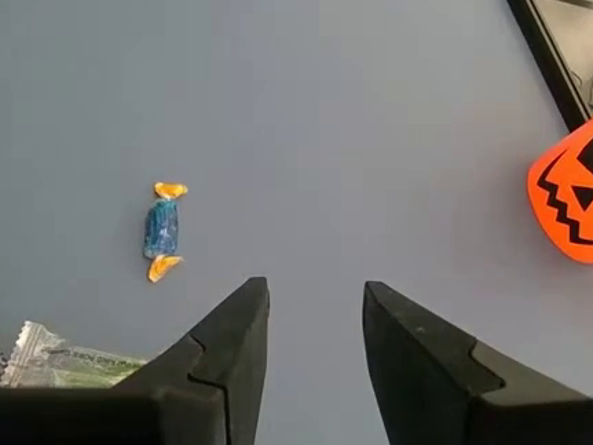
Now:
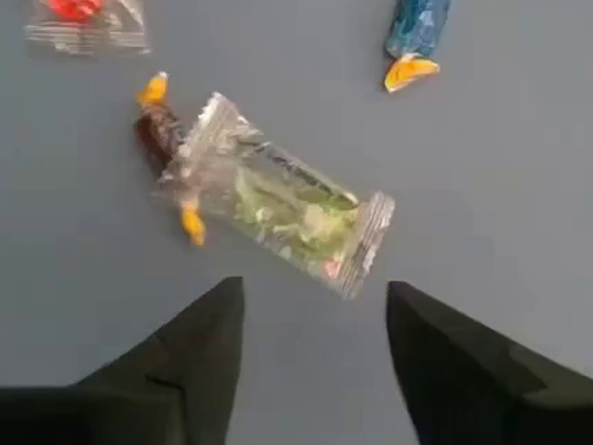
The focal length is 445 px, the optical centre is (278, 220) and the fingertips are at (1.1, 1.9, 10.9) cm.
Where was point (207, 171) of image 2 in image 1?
[29, 380]
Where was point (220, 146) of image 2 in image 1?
[37, 359]
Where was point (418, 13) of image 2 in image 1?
[158, 230]
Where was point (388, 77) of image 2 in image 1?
[150, 273]
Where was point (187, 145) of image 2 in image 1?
[11, 365]
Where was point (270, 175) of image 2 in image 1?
[79, 368]
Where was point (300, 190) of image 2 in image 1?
[104, 370]
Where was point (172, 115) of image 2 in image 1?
out of view
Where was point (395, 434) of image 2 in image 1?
out of view
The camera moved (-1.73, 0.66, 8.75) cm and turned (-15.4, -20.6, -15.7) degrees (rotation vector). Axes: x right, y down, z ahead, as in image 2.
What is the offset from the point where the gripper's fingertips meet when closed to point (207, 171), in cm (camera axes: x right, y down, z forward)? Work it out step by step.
Match in image 1: (29, 380)
Lens distortion: small
Corrected for the turn = (29, 380) rotated by (15.4, 20.6, 15.7) degrees = (202, 202)
Parallax in y = 202 - 171 = 31 px
Pixels from centre = 202 - 220 = -18 px
Depth = (focal length * move down - pixels from centre * move ahead) / parallax = (445 * 0.66 - (-18) * 8.75) / 31 = (293.7 - (-157.5)) / 31 = 451.2 / 31 = 14.6 cm
Right of the camera = (x - centre x) * depth / focal length = (207 - 278) * 14.6 / 445 = -2.3 cm
Down from the camera = (y - centre y) * depth / focal length = (171 - 220) * 14.6 / 445 = -1.6 cm
Offset = (right, down, depth) - fingertips = (-2.3, -1.6, 14.6) - (1.1, 1.9, 10.9) = (-3.4, -3.5, 3.7) cm
Between the fingers? no
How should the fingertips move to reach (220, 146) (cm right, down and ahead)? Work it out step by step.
Match in image 1: (37, 359)
Lens distortion: small
Corrected for the turn = (37, 359) rotated by (15.4, 20.6, 15.7) degrees = (211, 187)
Parallax in y = 187 - 146 = 41 px
Pixels from centre = 187 - 220 = -33 px
Depth = (focal length * move down - pixels from centre * move ahead) / parallax = (445 * 0.66 - (-33) * 8.75) / 41 = (293.7 - (-288.75)) / 41 = 582.45 / 41 = 14.2 cm
Right of the camera = (x - centre x) * depth / focal length = (220 - 278) * 14.2 / 445 = -1.9 cm
Down from the camera = (y - centre y) * depth / focal length = (146 - 220) * 14.2 / 445 = -2.4 cm
Offset = (right, down, depth) - fingertips = (-1.9, -2.4, 14.2) - (1.1, 1.9, 10.9) = (-3.0, -4.3, 3.3) cm
Between the fingers? no
